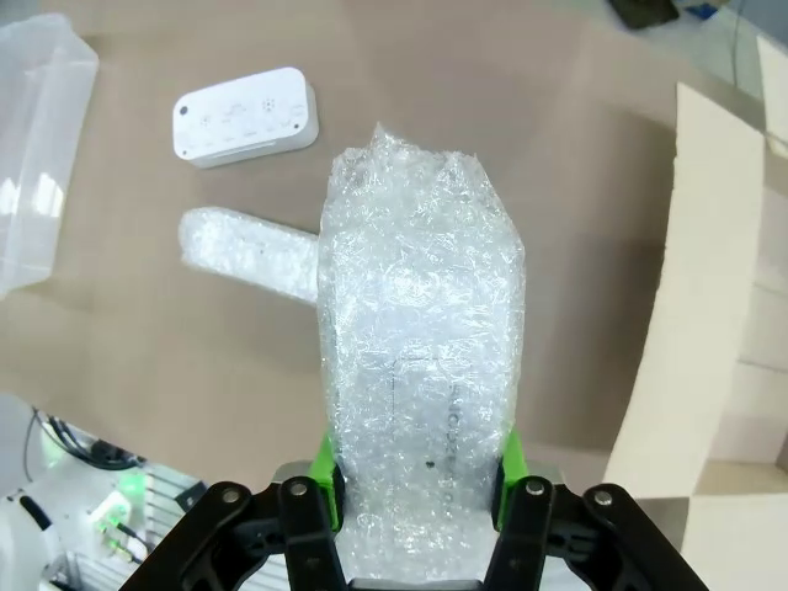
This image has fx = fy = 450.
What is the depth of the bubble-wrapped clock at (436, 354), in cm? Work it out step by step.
True span ≈ 5.0 cm
Edges: (321, 354), (521, 354)
Apparent span = 521 - 321 = 200 px
Depth = focal length · true span / apparent span = 450 · 5.0 / 200 = 11.2 cm
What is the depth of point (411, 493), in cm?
11.7
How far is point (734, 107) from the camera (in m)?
0.386
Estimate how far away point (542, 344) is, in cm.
42.0
